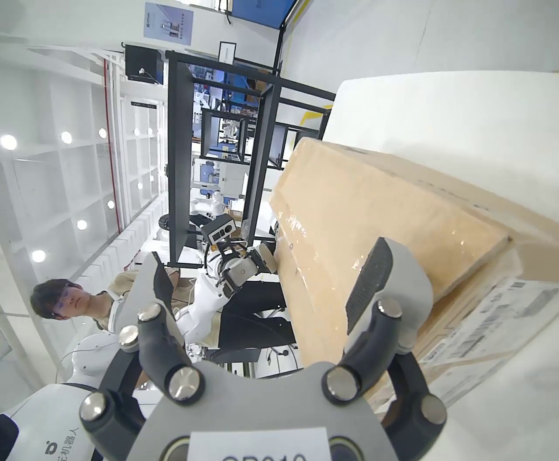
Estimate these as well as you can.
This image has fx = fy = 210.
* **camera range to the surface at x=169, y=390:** 5.4 centimeters
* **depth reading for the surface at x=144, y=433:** 4.7 centimeters
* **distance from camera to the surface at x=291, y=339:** 106.3 centimeters
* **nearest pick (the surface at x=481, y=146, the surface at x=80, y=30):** The surface at x=481, y=146
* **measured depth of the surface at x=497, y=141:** 20.9 centimeters
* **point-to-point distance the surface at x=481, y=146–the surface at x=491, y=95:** 5.9 centimeters
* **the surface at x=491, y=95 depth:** 21.3 centimeters
